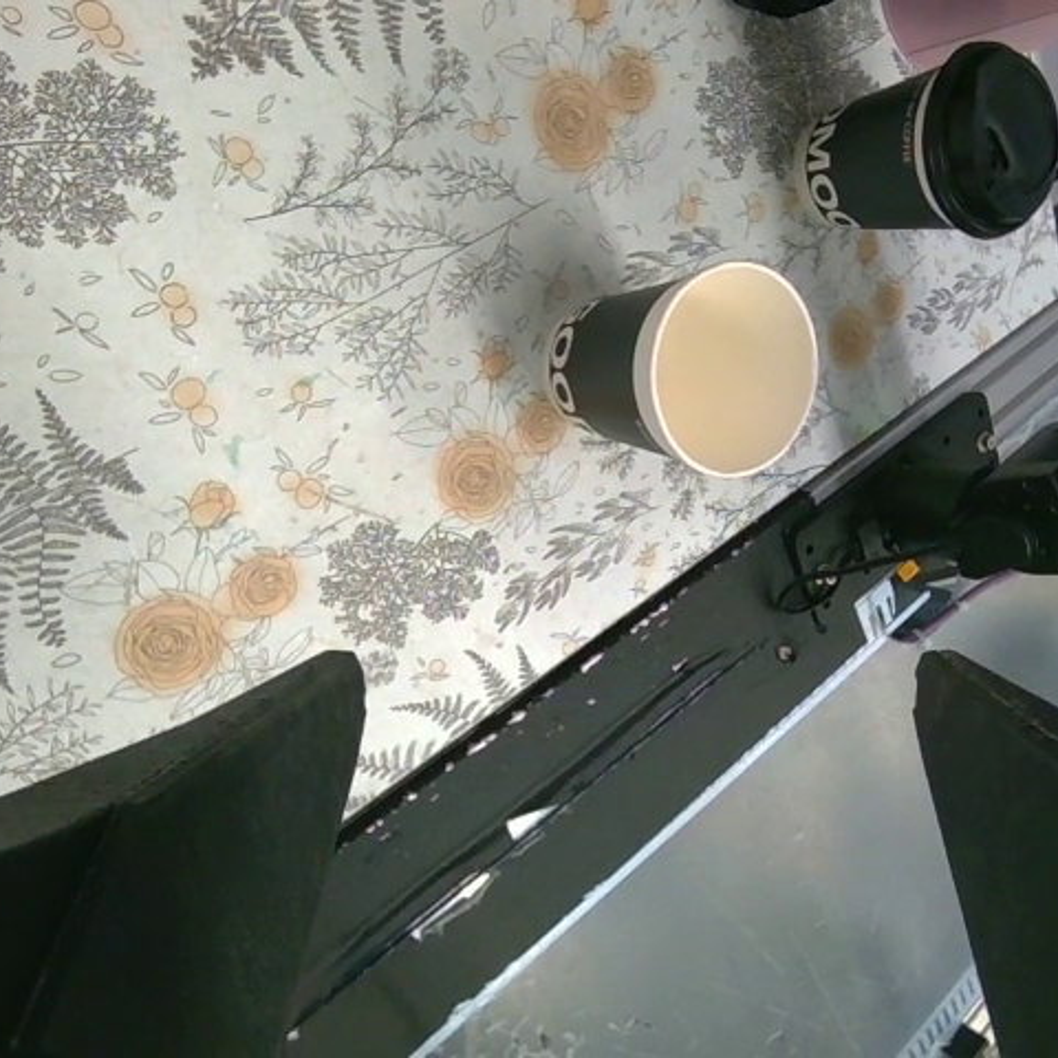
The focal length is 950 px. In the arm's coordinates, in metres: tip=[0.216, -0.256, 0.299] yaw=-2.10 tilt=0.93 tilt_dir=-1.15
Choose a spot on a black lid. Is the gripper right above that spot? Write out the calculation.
Black lid: at (992, 153)
Where the gripper would land: (206, 490)
Gap right in the image: about 0.327 m
Gap up in the image: about 0.150 m
Image right, in the arm's axes = (cos(yaw), sin(yaw)) = (cos(-2.10), sin(-2.10)) = (-0.505, -0.863)
Image up, in the arm's axes = (-sin(yaw), cos(yaw)) = (0.863, -0.505)
Move = gap right * image right + gap up * image up = 0.327 * (-0.505, -0.863) + 0.150 * (0.863, -0.505) = (-0.036, -0.358) m
Goal = tip + move = (0.216, -0.256) + (-0.036, -0.358) = (0.180, -0.614) m
Length of the move = sqrt((-0.036)^2 + (-0.358)^2) = 0.360 m
Lined up (within 0.02 m)? 0.360 >= 0.02, so no
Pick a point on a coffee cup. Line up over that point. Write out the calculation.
Coffee cup: at (682, 358)
Where the gripper would land: (206, 490)
Gap right in the image: about 0.158 m
Gap up in the image: about 0.052 m
Image right, in the arm's axes = (cos(yaw), sin(yaw)) = (cos(-2.10), sin(-2.10)) = (-0.505, -0.863)
Image up, in the arm's axes = (-sin(yaw), cos(yaw)) = (0.863, -0.505)
Move = gap right * image right + gap up * image up = 0.158 * (-0.505, -0.863) + 0.052 * (0.863, -0.505) = (-0.035, -0.163) m
Goal = tip + move = (0.216, -0.256) + (-0.035, -0.163) = (0.181, -0.419) m
Length of the move = sqrt((-0.035)^2 + (-0.163)^2) = 0.167 m
Lined up before moving (within 0.02 m)? 0.167 >= 0.02, so no
